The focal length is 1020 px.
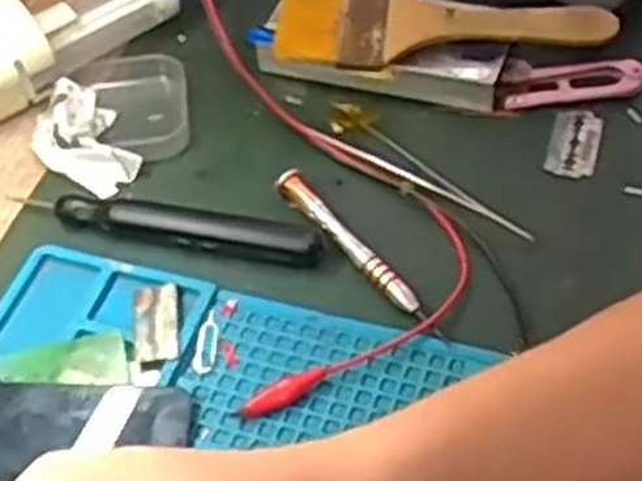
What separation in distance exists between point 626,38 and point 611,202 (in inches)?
3.49

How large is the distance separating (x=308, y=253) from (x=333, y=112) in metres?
0.099

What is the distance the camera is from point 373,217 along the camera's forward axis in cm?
46.6

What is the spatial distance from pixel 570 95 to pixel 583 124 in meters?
0.017

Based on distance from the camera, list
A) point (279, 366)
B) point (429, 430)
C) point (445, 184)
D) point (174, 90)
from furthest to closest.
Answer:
point (174, 90), point (445, 184), point (279, 366), point (429, 430)

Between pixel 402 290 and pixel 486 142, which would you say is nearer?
pixel 402 290

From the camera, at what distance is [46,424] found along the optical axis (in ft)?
1.326

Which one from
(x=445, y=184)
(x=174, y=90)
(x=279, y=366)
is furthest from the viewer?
(x=174, y=90)

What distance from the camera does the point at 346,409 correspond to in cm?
40.4

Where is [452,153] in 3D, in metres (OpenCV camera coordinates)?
(0.062, -0.041, 0.480)

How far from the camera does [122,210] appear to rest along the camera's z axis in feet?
1.529

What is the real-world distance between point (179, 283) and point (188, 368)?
0.146 feet

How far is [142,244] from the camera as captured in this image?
460mm

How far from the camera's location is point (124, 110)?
524 millimetres

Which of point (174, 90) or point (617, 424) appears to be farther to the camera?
point (174, 90)

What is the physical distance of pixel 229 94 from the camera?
0.524 metres

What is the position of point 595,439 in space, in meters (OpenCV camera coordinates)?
(0.086, 0.062, 0.315)

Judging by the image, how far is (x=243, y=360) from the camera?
42.4 centimetres

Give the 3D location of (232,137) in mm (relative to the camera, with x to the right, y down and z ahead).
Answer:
(-43, -51, 506)

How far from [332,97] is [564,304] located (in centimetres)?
16.7

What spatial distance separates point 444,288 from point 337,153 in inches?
3.98

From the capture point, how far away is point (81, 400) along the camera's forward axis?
412 millimetres

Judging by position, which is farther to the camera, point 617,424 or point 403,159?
point 403,159
